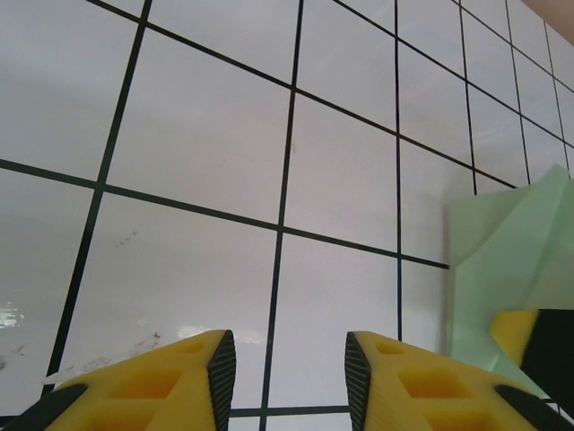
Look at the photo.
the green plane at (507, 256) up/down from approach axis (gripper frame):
8 centimeters down
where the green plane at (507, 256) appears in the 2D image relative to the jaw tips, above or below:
above
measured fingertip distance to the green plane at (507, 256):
26 centimeters
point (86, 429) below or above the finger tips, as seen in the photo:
below
